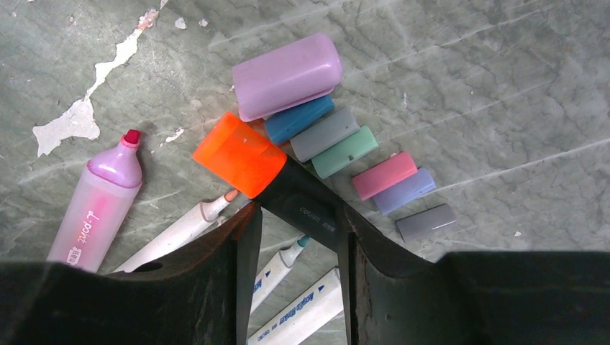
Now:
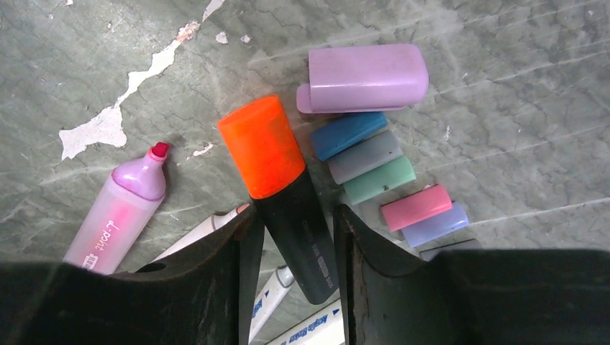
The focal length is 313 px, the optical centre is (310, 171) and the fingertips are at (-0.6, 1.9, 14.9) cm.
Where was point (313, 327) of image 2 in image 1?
[302, 306]
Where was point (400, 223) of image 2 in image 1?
[370, 192]
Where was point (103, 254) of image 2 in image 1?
[87, 246]
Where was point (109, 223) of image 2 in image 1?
[89, 214]
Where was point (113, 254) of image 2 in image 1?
[96, 246]
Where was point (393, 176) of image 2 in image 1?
[357, 148]
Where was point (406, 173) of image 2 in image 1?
[368, 144]
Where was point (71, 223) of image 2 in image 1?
[53, 220]
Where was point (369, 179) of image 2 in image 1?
[334, 153]
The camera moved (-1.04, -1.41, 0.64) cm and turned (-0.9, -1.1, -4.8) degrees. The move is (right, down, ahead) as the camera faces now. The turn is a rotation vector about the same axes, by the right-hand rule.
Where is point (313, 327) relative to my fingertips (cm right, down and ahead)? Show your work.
Match in image 1: (302, 306)
Lens distortion: small
With the camera's turn undone = (302, 306) rotated by (0.9, 1.1, 4.8) degrees = (297, 299)
Parallax in y = 299 - 327 = -28 px
Pixels from centre = 299 - 171 = 128 px
Depth = (focal length × move down - pixels from centre × move ahead) / parallax = (313 × (-1.41) - 128 × 0.64) / (-28) = (-441.33 - 81.92) / (-28) = -523.25 / (-28) = 18.7 cm
Right of the camera = (x - centre x) × depth / focal length = (313 - 310) × 18.7 / 313 = 0.2 cm
Down from the camera = (y - centre y) × depth / focal length = (327 - 171) × 18.7 / 313 = 9.3 cm
Offset = (right, down, depth) - fingertips = (0.2, 9.3, 18.7) - (-0.6, 1.9, 14.9) = (0.8, 7.4, 3.8) cm
Between the fingers? no
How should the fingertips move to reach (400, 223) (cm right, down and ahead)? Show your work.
Match in image 1: (370, 192)
Lens distortion: small
With the camera's turn undone = (370, 192) rotated by (0.9, 1.1, 4.8) degrees = (374, 192)
Parallax in y = 192 - 223 = -31 px
Pixels from centre = 192 - 171 = 21 px
Depth = (focal length × move down - pixels from centre × move ahead) / parallax = (313 × (-1.41) - 21 × 0.64) / (-31) = (-441.33 - 13.44) / (-31) = -454.77 / (-31) = 14.7 cm
Right of the camera = (x - centre x) × depth / focal length = (400 - 310) × 14.7 / 313 = 4.2 cm
Down from the camera = (y - centre y) × depth / focal length = (223 - 171) × 14.7 / 313 = 2.4 cm
Offset = (right, down, depth) - fingertips = (4.2, 2.4, 14.7) - (-0.6, 1.9, 14.9) = (4.8, 0.5, -0.2) cm
Between the fingers? maybe
